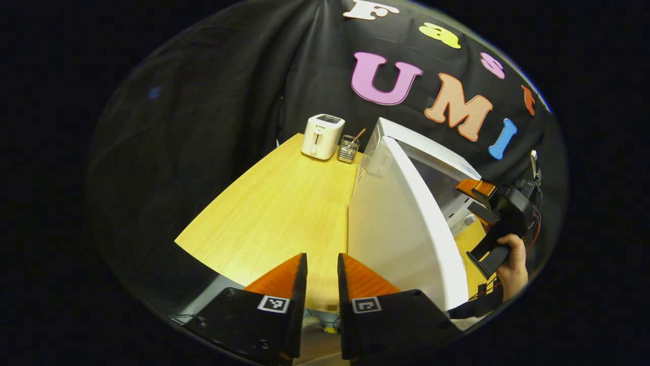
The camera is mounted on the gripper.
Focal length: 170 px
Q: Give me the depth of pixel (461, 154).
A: 61.8 cm
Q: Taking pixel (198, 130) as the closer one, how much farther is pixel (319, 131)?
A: 20.5 cm
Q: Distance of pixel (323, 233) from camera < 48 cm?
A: Yes
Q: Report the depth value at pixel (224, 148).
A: 50.2 cm
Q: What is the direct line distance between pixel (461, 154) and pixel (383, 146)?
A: 69.6 cm
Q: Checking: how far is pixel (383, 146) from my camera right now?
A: 30.4 cm
